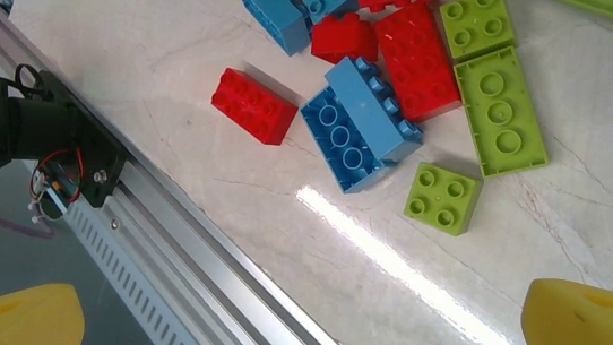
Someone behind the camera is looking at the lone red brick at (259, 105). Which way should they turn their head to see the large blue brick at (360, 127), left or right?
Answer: right
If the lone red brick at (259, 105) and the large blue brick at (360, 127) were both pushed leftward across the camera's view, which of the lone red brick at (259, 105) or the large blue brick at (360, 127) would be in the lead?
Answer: the lone red brick
